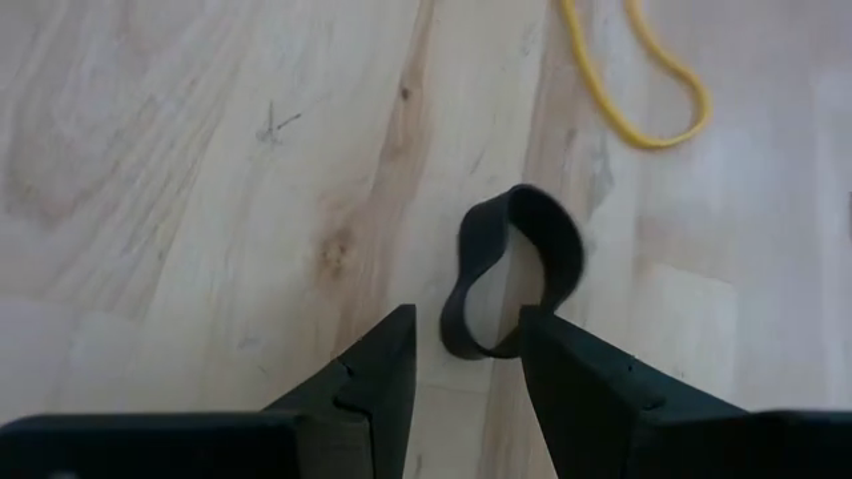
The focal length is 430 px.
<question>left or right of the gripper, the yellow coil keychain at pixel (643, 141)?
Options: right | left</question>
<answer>right</answer>
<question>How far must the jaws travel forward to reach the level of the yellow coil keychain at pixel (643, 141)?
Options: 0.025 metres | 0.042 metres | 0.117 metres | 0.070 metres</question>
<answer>0.070 metres</answer>
